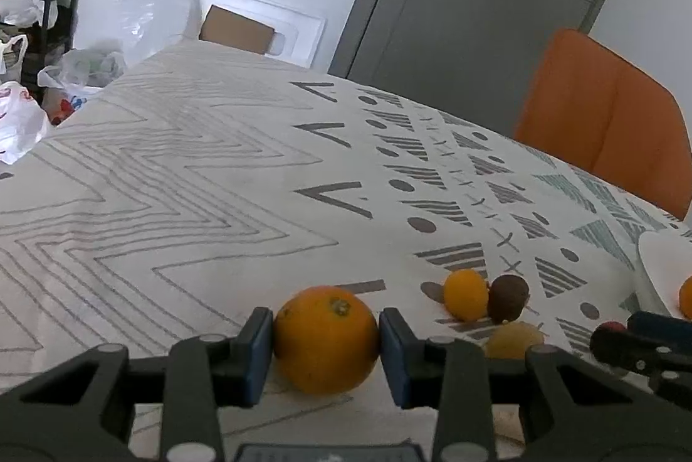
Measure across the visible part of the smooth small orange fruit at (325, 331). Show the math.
Actual span ~ 3.4 cm
Endpoints: (324, 286), (327, 393)
Apparent span = sqrt((327 - 324)**2 + (393 - 286)**2) = 107 px
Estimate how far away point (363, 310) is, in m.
0.14
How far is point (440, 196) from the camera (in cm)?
31.9
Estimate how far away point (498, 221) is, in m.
0.31
